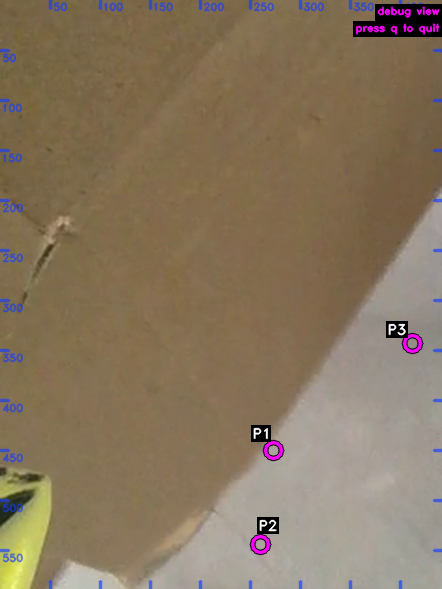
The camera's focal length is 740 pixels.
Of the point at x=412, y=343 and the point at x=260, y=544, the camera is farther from the point at x=412, y=343.
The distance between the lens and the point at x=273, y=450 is seventeen inches.
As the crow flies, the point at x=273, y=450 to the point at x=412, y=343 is four inches.
